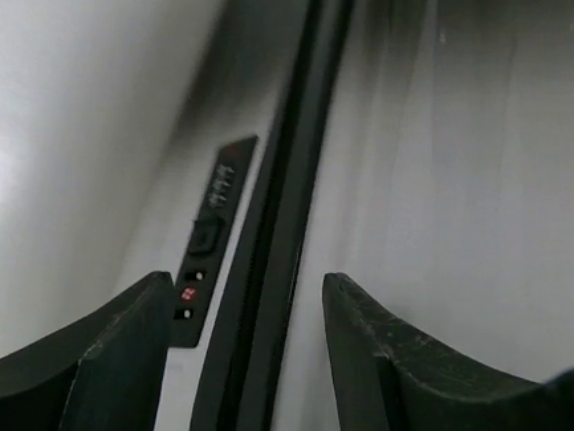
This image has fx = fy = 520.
Camera-wise, the spot at (157, 283) or the spot at (435, 365), which is closer?
spot at (435, 365)
I want to know how far the spot at (573, 402) is from the camera. Report lengths in centimeters. Leave out the unit.
3.6
For the log: distance between the spot at (573, 402) and the spot at (157, 283) in centimeters? Leave out the unit.
11.1
Where along the depth axis is the spot at (151, 39), counting from the camera in centimeters? Leave out the unit.
32.2
Where along the depth axis is the spot at (113, 421), counting from the camera in centimeters? Leave out the unit.
9.3
What distance is there between the spot at (96, 374) and the spot at (113, 421) in centimeters? Leave out the unit.
1.4
